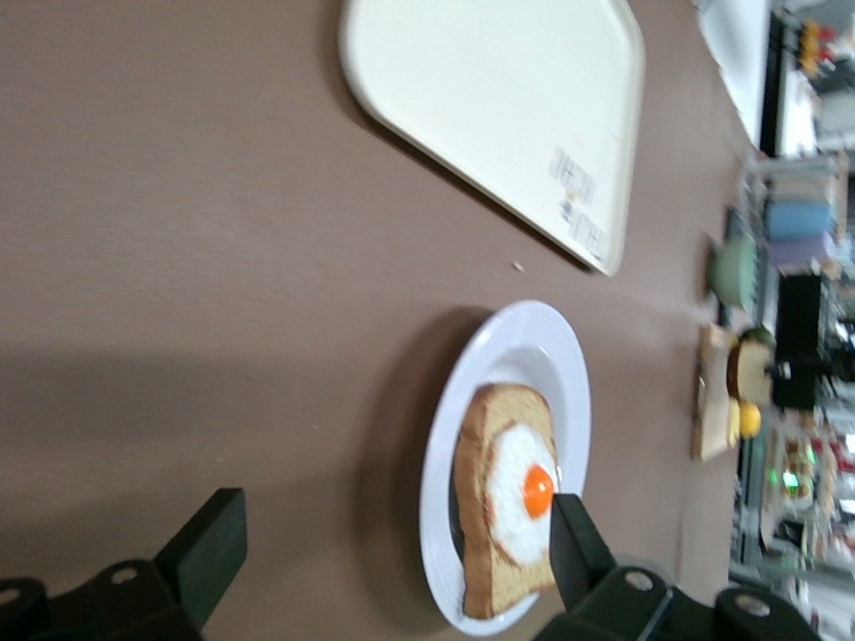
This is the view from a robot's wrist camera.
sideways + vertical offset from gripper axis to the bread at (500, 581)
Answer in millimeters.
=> In gripper coordinates, pointing the fingers straight at the bread at (500, 581) calls for a shift of 51 millimeters to the right and 102 millimeters down.
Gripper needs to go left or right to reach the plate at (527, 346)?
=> Right for the plate at (527, 346).
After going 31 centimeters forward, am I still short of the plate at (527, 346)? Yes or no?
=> No
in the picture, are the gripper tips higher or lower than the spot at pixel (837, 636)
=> The gripper tips are higher in the picture.
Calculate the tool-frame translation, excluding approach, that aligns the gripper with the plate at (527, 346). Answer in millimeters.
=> You'd move 76 millimeters to the right and 31 millimeters up.
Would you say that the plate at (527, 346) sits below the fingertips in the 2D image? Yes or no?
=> No.
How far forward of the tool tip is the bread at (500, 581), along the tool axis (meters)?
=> 0.135 meters along the approach axis.
